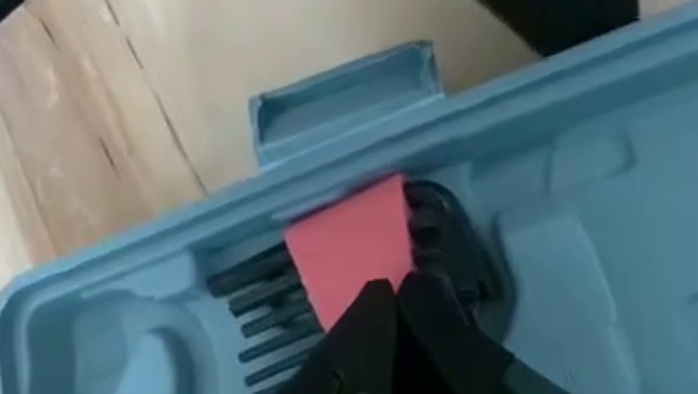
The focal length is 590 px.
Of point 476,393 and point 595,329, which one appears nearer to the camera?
point 476,393

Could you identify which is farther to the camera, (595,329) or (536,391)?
(595,329)

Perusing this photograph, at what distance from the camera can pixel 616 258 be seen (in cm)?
11.8

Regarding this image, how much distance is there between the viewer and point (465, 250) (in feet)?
0.390

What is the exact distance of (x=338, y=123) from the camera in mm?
120

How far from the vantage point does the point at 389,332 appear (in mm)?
83

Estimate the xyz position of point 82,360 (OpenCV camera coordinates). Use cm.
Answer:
(-6.3, 3.9, 13.7)

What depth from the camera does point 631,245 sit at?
0.387 ft

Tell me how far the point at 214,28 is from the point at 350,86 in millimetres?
37

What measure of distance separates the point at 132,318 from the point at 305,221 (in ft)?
0.165

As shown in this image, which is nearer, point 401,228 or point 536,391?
point 536,391

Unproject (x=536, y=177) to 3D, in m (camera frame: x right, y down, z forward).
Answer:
(0.039, -0.004, 0.123)

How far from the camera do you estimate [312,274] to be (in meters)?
0.117

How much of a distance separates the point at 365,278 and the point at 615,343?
0.166 feet

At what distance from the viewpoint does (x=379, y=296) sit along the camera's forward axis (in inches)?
3.82

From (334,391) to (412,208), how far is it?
6.0 cm

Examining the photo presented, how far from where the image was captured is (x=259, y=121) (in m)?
0.123

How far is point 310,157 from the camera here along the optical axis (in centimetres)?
11.8

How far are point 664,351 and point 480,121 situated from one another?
5.7 cm

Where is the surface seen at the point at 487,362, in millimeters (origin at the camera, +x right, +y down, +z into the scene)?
(17, 20, 73)

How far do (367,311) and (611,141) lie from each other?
0.065m
